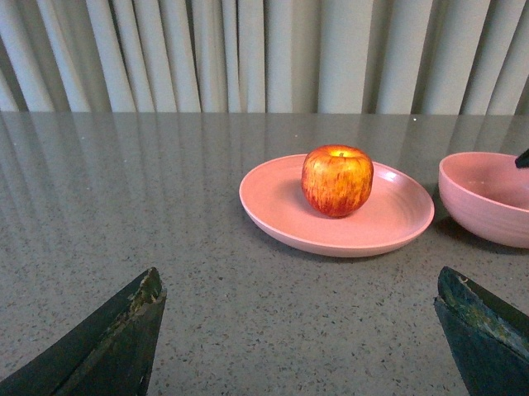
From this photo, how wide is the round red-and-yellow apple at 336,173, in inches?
around 2.5 inches
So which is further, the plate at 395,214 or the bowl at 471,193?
the plate
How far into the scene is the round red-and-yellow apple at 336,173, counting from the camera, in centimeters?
around 29.2 centimeters
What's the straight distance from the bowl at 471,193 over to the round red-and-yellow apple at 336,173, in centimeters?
around 10.9 centimeters
